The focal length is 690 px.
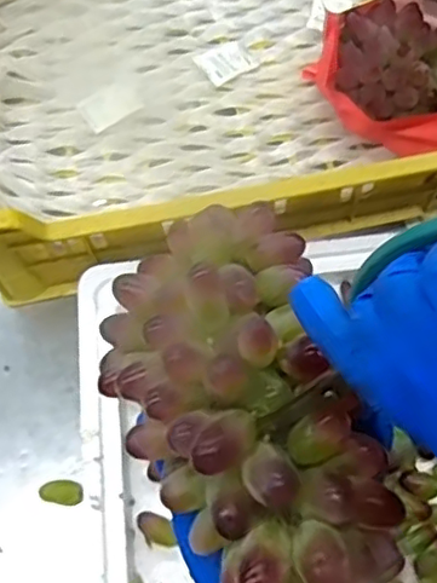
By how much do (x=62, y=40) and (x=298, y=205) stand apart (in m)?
0.28

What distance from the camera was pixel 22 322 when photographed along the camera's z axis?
0.59m

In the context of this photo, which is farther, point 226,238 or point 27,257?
point 27,257

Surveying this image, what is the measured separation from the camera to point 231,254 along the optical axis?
0.32 meters

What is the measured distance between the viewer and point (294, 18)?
0.63m

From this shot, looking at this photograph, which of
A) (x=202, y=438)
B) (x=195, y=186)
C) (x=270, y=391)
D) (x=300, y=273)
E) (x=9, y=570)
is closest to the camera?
(x=202, y=438)

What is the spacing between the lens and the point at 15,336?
1.909 feet

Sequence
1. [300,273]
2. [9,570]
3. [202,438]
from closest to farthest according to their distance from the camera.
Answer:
[202,438], [300,273], [9,570]

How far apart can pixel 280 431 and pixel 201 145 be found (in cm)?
35.8

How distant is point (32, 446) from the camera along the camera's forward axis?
1.804ft

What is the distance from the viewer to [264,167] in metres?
0.58

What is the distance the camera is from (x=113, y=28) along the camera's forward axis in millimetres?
629

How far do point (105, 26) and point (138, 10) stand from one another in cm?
3.4

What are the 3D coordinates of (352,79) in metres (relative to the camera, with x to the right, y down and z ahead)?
(0.106, -0.169, 0.527)

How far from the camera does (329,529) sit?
0.25m

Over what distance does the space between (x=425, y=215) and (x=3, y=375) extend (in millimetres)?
374

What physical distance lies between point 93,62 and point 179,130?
0.11m

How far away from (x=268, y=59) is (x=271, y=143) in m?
0.09

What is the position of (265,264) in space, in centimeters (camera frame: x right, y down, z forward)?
(2.2, -1.3, 32.1)

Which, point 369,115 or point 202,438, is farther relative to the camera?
point 369,115

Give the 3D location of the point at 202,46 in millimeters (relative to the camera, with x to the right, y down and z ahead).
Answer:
(-15, -229, 629)

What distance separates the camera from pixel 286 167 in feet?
1.90
